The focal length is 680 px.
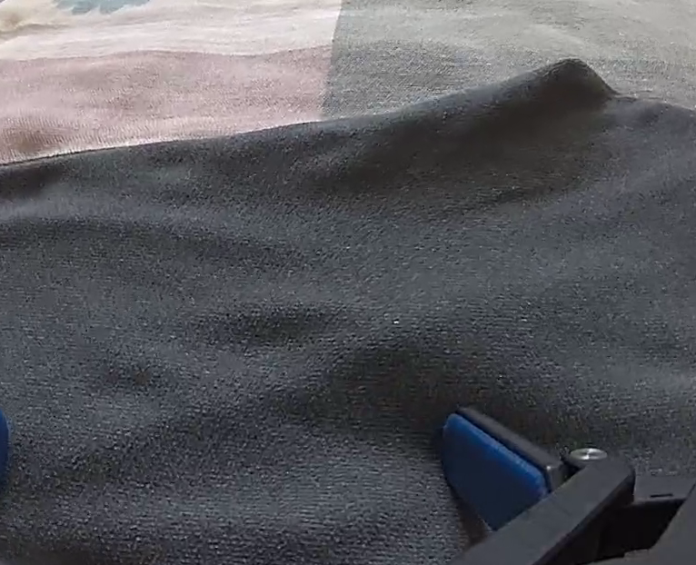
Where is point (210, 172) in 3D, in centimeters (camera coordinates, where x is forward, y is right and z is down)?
(20.6, -4.3, -3.4)

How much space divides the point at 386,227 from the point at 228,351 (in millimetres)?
61

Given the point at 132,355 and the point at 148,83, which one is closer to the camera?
the point at 132,355

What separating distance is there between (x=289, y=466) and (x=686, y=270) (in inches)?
5.09

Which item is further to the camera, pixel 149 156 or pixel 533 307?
pixel 149 156

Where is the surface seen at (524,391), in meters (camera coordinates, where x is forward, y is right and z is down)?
(0.159, 0.043, 0.026)

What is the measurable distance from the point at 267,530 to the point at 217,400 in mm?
35

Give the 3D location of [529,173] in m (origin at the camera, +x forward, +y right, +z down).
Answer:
(0.211, 0.059, -0.034)

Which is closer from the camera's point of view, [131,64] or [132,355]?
[132,355]

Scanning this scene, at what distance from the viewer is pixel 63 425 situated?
148mm

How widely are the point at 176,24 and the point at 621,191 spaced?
0.222m

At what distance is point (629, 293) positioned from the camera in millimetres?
180

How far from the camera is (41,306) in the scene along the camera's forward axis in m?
0.173

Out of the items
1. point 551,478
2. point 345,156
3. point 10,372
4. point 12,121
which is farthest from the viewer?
point 12,121

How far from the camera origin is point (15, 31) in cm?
31.8

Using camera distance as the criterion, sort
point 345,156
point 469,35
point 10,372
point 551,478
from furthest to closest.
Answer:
point 469,35, point 345,156, point 10,372, point 551,478

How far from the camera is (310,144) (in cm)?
21.3

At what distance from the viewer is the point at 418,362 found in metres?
0.164

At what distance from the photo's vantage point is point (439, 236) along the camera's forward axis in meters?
0.193

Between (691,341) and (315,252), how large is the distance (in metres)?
0.109

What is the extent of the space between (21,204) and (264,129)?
84 mm

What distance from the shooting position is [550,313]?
17.5 cm

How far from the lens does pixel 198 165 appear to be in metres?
0.208
